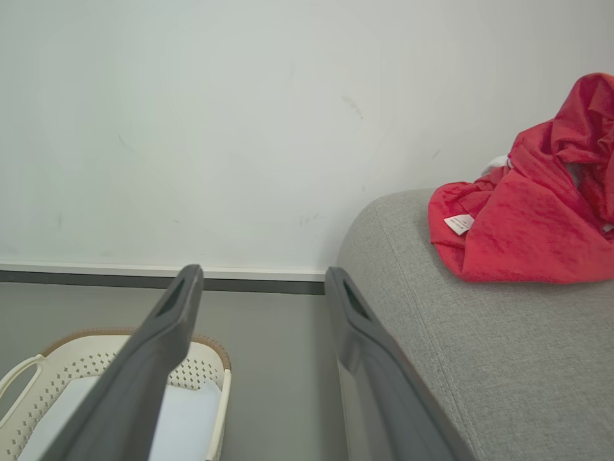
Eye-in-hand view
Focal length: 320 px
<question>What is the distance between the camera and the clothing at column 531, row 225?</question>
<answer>Approximately 27.4 centimetres.</answer>
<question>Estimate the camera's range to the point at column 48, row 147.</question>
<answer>Estimated at 56.9 centimetres.</answer>
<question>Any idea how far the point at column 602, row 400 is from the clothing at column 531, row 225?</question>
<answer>Estimated: 13.4 centimetres.</answer>
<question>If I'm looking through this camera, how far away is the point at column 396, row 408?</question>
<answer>It's 6.1 centimetres away.</answer>
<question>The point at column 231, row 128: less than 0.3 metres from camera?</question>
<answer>No</answer>
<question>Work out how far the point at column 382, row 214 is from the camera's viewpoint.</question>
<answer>Approximately 44.9 centimetres.</answer>
